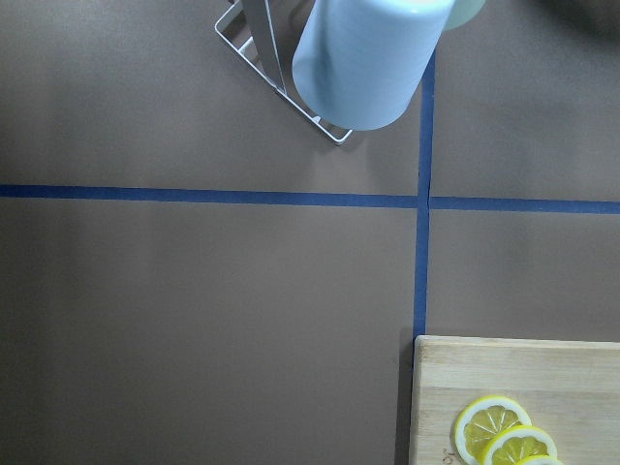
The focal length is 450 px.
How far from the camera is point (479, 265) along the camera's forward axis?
0.36 meters

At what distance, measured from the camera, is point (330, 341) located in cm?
35.9

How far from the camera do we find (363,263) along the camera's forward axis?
0.36 metres

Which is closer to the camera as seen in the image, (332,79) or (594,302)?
(332,79)

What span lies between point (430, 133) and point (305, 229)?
12.4cm

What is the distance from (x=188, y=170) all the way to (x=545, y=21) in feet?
1.00

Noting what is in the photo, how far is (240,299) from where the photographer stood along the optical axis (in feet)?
1.18

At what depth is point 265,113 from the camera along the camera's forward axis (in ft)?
1.17

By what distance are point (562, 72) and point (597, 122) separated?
4.8cm

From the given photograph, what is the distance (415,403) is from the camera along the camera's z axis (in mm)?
347

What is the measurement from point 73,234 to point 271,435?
22.5cm

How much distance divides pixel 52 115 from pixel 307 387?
0.972ft

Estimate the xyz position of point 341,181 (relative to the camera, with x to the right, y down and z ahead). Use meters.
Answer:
(0.025, -0.042, 0.357)

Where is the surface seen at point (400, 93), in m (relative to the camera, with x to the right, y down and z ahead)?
(0.048, -0.075, 0.238)

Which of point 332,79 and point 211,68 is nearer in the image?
point 332,79

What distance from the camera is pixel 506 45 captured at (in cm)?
35.4

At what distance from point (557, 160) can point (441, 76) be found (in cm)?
11.3

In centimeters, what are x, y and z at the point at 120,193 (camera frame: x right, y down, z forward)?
(-15.1, -3.3, 35.8)

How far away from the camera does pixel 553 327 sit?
0.36 meters

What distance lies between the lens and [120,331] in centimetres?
36.0

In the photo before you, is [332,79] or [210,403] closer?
[332,79]
